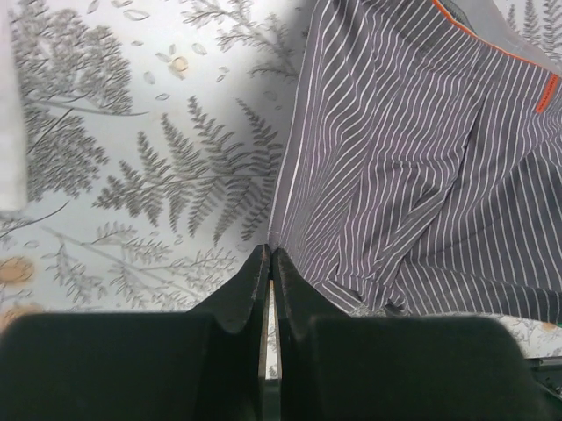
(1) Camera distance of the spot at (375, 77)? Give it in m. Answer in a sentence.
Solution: The depth of the spot at (375, 77) is 0.221m.
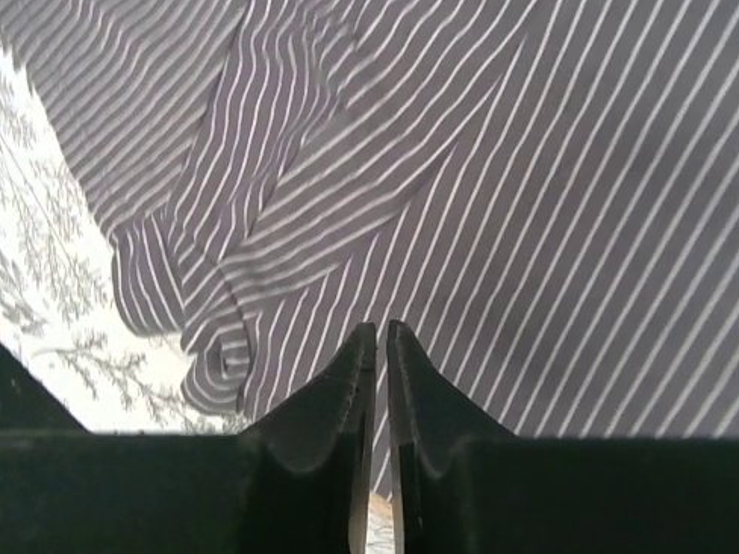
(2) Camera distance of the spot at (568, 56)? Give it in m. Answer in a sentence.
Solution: The depth of the spot at (568, 56) is 0.170m.
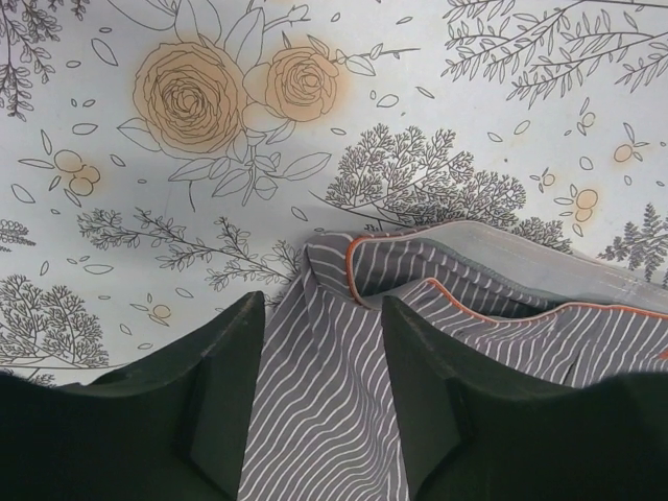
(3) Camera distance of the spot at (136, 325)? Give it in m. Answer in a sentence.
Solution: The depth of the spot at (136, 325) is 0.185m.
